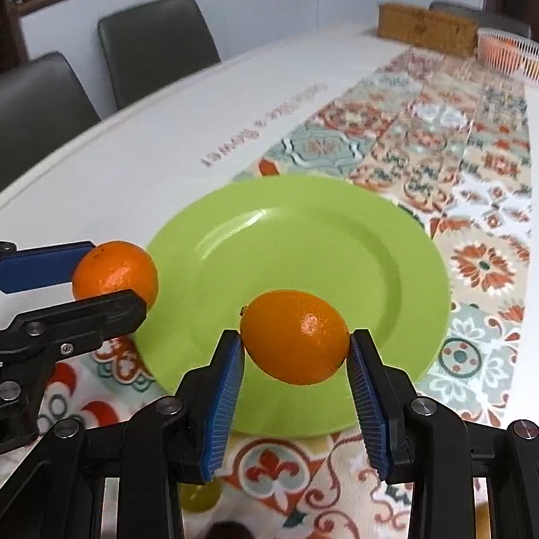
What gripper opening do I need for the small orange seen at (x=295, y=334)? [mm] 36 mm
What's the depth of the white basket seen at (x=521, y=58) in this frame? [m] 0.609 m
